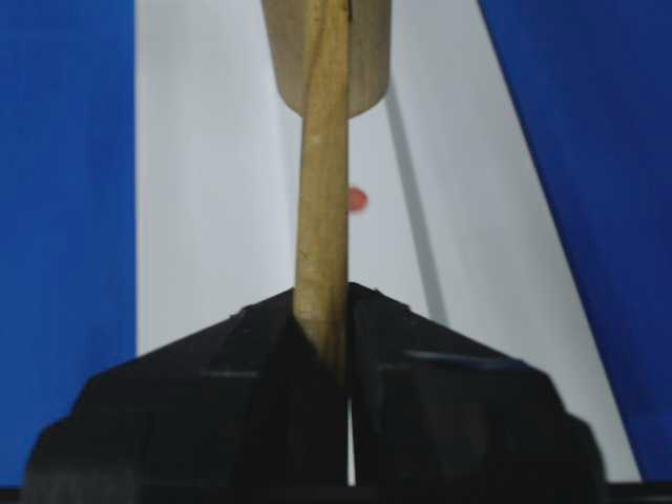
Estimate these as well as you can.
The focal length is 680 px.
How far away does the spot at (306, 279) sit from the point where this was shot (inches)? 5.2 in from the camera.
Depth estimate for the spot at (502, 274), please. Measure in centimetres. About 35.6 cm.
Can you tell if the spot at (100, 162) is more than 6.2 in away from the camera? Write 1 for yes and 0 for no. 1
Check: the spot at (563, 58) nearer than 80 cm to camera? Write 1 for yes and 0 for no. 1
